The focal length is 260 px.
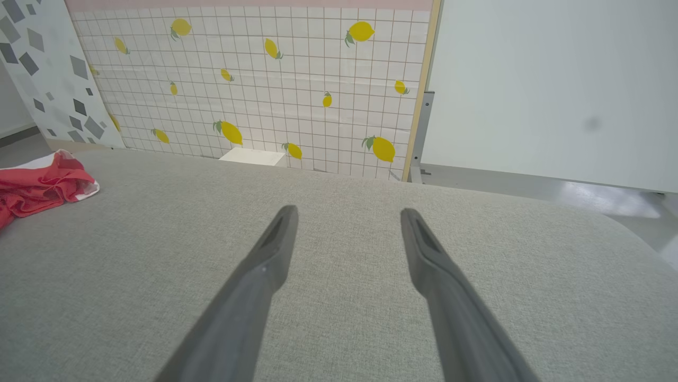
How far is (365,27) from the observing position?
0.736 metres

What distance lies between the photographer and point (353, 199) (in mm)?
386

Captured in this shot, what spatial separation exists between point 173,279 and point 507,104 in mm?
1081

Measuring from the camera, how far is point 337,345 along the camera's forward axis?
0.695 ft

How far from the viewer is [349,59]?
31.04 inches

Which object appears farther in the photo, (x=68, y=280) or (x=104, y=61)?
(x=104, y=61)

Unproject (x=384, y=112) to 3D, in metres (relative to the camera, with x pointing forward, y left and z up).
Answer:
(0.849, -0.144, 0.250)

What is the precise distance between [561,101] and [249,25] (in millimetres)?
1056

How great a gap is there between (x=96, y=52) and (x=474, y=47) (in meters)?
1.363

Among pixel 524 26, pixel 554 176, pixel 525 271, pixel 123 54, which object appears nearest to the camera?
pixel 525 271

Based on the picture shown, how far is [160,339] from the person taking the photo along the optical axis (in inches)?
8.32

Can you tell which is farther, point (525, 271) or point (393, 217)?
point (393, 217)

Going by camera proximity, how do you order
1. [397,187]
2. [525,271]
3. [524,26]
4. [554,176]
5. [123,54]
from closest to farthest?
[525,271]
[397,187]
[524,26]
[123,54]
[554,176]

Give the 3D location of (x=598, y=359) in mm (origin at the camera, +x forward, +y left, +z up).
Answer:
(205, -214, -141)

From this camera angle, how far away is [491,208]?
1.270 feet

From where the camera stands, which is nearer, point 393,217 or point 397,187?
point 393,217

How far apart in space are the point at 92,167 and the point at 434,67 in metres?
0.975

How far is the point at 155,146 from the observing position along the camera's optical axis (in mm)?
1131

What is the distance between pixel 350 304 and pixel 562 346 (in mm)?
182

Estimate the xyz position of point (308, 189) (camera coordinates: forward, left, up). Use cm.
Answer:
(40.5, 4.9, 0.0)

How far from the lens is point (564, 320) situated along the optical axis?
0.769ft

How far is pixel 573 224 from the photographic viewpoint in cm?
36.7

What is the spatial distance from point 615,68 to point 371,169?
84.0 cm
